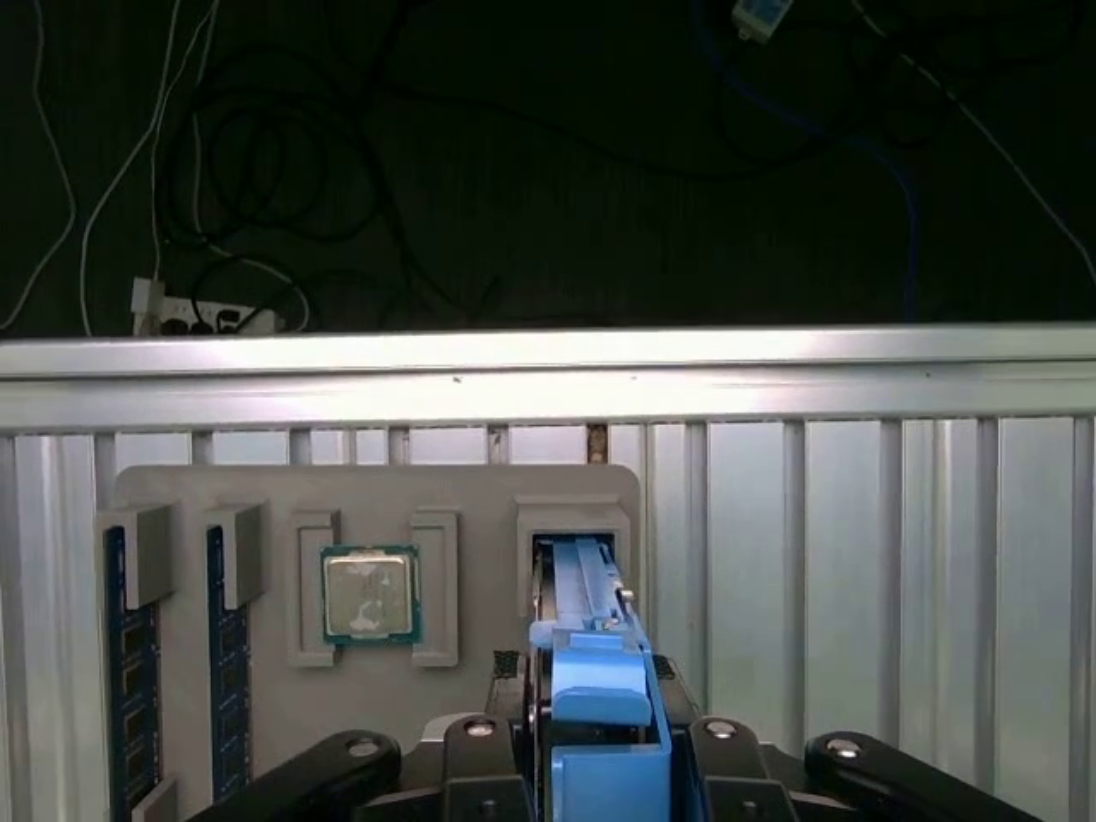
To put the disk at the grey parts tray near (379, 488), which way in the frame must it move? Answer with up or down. Up.
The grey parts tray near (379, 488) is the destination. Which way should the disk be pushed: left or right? Left.
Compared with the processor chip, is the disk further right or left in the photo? Right.
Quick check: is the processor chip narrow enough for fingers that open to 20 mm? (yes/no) No.
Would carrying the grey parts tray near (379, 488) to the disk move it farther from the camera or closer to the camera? Closer.
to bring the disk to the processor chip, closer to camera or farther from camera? Farther.
